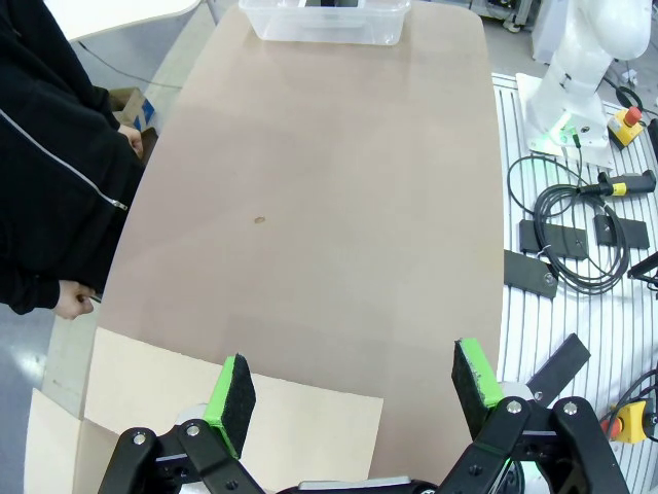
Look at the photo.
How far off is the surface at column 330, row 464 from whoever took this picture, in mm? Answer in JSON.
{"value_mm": 323}
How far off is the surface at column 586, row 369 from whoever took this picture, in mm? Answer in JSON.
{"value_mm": 542}
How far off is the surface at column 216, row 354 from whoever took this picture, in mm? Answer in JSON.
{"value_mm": 481}
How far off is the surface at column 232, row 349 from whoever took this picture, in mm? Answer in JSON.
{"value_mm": 481}
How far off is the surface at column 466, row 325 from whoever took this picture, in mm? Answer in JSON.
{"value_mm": 461}
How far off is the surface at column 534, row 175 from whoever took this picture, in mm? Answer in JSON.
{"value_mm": 681}
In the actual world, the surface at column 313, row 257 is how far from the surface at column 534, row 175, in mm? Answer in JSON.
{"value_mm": 508}
